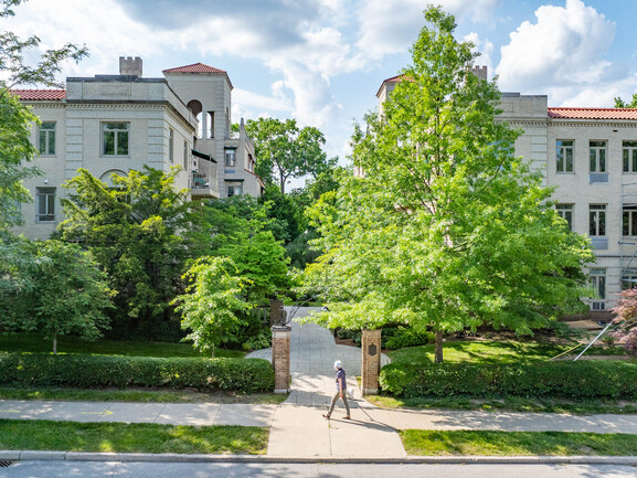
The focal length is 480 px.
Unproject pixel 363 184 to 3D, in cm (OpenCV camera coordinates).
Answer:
(148, -177, 1552)

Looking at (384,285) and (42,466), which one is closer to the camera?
(42,466)

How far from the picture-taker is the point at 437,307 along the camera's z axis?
500 inches

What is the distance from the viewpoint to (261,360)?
1414cm

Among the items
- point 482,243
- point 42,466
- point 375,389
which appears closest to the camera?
point 42,466

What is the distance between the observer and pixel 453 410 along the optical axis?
12.9 meters

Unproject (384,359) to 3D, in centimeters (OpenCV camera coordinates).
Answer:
(253, 460, 1819)

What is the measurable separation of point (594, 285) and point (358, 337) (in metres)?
13.2

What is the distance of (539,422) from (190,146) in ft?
76.2

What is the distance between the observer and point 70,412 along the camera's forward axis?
11.8 m

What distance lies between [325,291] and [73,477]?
8.77m

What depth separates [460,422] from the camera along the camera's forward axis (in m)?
12.0

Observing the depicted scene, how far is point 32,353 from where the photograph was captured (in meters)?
13.9

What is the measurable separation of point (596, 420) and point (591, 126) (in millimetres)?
17442

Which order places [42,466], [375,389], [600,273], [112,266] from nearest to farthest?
[42,466] < [375,389] < [112,266] < [600,273]

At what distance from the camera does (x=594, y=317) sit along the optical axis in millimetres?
24020

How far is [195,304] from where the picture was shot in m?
14.5

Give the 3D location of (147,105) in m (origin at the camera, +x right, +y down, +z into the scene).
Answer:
(-8.29, -6.47, 22.97)

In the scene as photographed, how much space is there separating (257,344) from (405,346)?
623cm

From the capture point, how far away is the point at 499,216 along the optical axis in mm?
12943

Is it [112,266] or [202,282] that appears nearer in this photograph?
[202,282]

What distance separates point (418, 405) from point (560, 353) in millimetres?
8370

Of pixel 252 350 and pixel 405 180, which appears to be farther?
pixel 252 350
